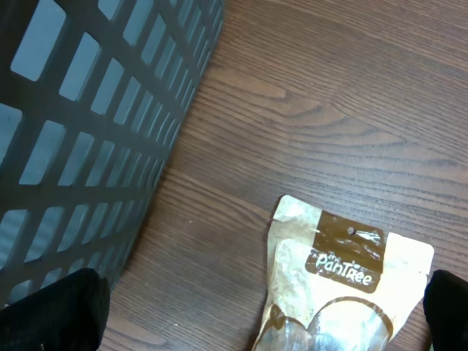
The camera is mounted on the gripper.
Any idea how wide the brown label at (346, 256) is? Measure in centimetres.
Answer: That'd be about 6.9 cm.
